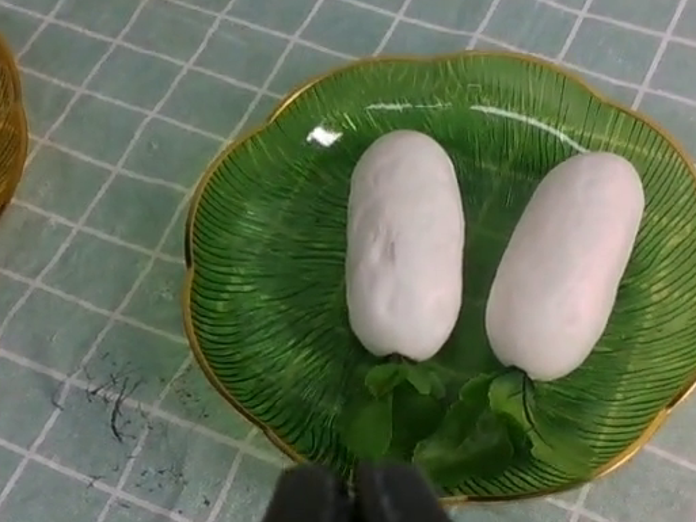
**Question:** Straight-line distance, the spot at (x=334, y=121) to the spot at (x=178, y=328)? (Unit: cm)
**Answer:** About 13.4 centimetres.

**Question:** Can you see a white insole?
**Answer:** No

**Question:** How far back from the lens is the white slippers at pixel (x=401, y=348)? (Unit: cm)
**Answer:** I don't see any white slippers in this image.

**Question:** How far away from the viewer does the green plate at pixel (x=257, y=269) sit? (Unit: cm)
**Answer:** The camera is 61.0 centimetres from the green plate at pixel (x=257, y=269).

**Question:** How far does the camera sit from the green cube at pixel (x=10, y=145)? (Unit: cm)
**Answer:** I can't see the green cube here.

